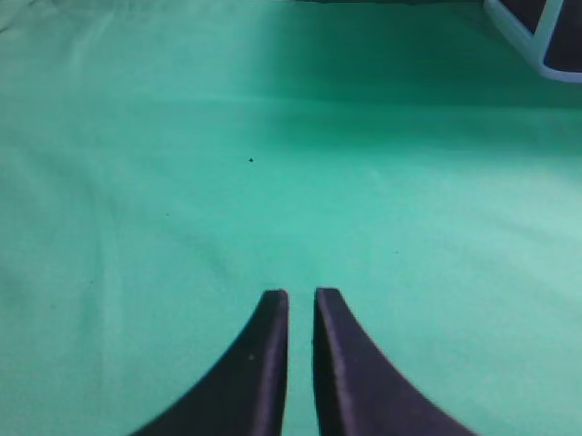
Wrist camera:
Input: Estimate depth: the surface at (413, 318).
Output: 0.278 metres
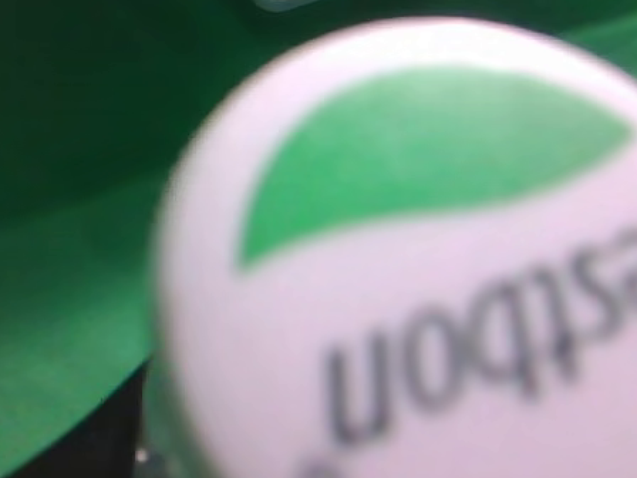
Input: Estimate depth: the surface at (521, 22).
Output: 0.493 metres
